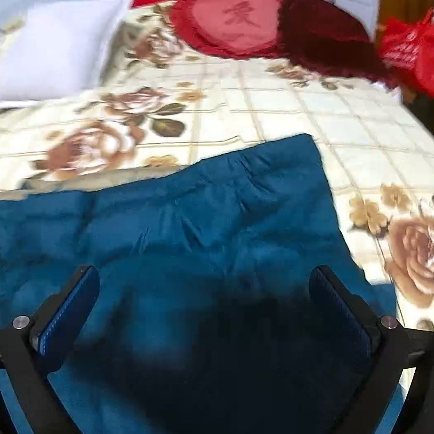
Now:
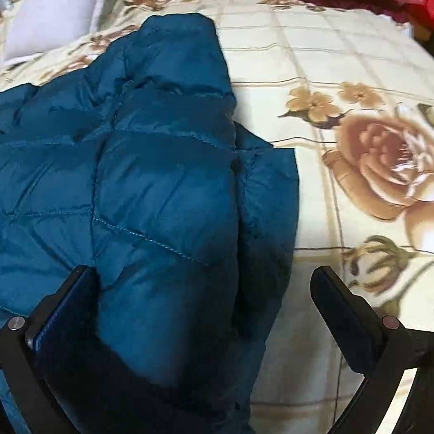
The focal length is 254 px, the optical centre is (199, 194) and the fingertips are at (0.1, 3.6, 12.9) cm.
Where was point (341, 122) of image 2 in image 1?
[389, 230]
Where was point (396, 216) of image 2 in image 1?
[430, 302]
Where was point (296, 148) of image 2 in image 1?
[369, 264]
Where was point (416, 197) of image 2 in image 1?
out of view
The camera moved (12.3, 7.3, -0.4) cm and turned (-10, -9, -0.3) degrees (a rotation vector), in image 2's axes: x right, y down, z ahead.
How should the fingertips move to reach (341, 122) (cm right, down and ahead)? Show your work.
Same point in image 1: (389, 230)
Lens distortion: too large to triangulate
Depth ≈ 20.5 cm
Right of the camera ≈ 13.3 cm
Down from the camera ≈ -6.8 cm
Offset = (right, down, depth) - fingertips = (13.3, -6.8, 20.5) - (0.1, 3.6, 12.9) = (13.2, -10.4, 7.6) cm
Between the fingers? no
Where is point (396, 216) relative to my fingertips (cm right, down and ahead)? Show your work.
Same point in image 1: (430, 302)
Lens distortion: too large to triangulate
Depth ≈ 13.9 cm
Right of the camera ≈ 13.8 cm
Down from the camera ≈ 1.6 cm
Offset = (right, down, depth) - fingertips = (13.8, 1.6, 13.9) - (0.1, 3.6, 12.9) = (13.7, -2.0, 1.0) cm
Between the fingers? no
